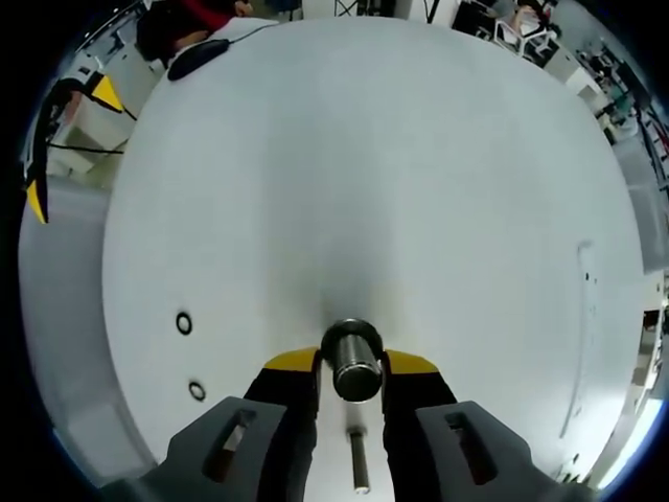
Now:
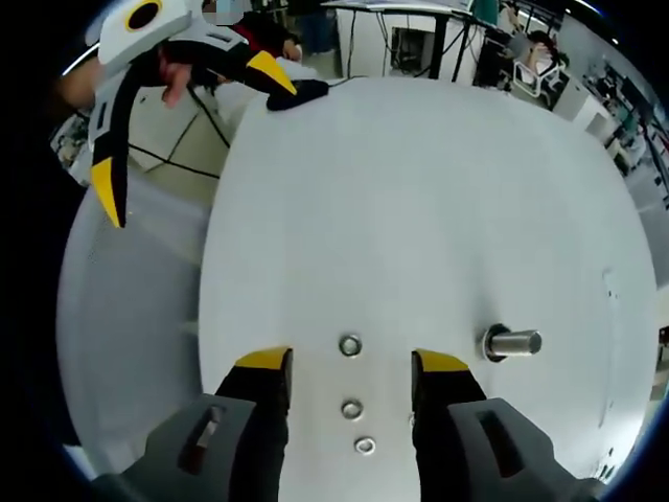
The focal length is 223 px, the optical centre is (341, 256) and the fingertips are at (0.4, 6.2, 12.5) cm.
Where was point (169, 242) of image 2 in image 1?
[81, 236]
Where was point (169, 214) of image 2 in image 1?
[80, 211]
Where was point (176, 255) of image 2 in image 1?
[87, 247]
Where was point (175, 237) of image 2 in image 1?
[85, 231]
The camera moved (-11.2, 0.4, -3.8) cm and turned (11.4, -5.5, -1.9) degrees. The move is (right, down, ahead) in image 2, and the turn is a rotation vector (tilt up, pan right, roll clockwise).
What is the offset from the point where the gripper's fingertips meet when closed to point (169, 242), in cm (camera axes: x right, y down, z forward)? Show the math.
In image 1: (81, 236)
Lens distortion: too large to triangulate
Depth: about 19.4 cm
Right of the camera: about -19.2 cm
Down from the camera: about -1.6 cm
From the fingertips = (right, down, depth) - fingertips = (-19.2, -1.6, 19.4) - (0.4, 6.2, 12.5) = (-19.6, -7.8, 6.9) cm
Would the fingertips close on that exact spot? no
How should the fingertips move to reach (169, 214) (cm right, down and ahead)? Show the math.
In image 1: (80, 211)
Lens distortion: too large to triangulate
Depth: about 19.5 cm
Right of the camera: about -19.6 cm
Down from the camera: about -4.7 cm
From the fingertips = (right, down, depth) - fingertips = (-19.6, -4.7, 19.5) - (0.4, 6.2, 12.5) = (-20.0, -10.9, 7.0) cm
Would the fingertips close on that exact spot? no
